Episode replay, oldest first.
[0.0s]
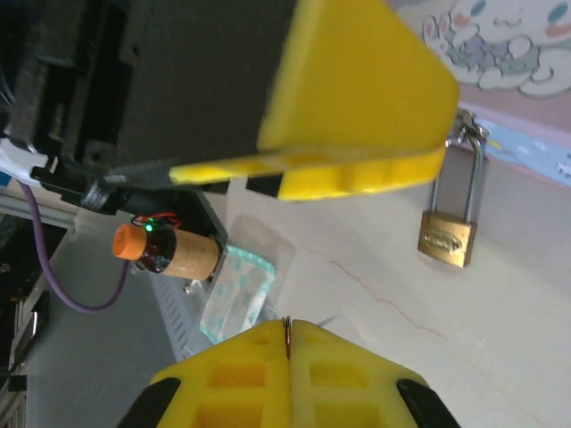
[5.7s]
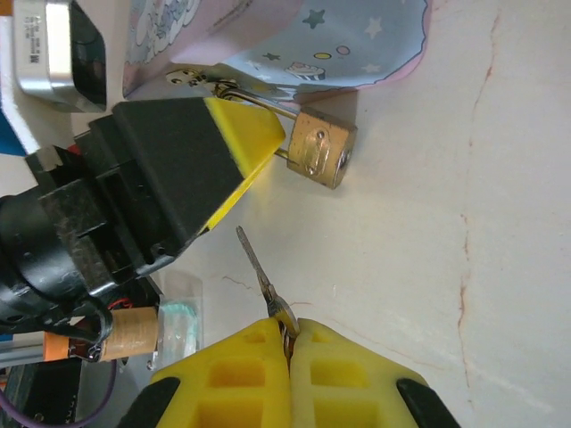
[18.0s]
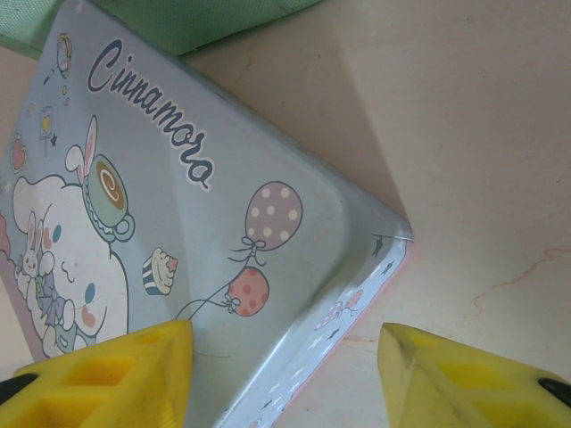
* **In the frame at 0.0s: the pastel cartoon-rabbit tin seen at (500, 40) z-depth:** 152 mm
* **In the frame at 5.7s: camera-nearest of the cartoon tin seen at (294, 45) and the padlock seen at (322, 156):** the cartoon tin
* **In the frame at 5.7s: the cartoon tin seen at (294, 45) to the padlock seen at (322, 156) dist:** 49 mm
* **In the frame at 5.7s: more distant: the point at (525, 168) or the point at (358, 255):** the point at (358, 255)
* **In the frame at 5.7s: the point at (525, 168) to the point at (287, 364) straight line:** 89 mm
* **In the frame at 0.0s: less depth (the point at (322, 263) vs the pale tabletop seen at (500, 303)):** the pale tabletop seen at (500, 303)
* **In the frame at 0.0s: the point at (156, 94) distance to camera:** 67 mm
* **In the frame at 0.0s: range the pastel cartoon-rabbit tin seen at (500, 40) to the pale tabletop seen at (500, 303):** 130 mm
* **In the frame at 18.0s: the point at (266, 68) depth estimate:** 188 mm
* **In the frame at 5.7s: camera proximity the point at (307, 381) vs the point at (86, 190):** the point at (307, 381)
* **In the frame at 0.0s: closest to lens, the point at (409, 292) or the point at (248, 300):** the point at (409, 292)
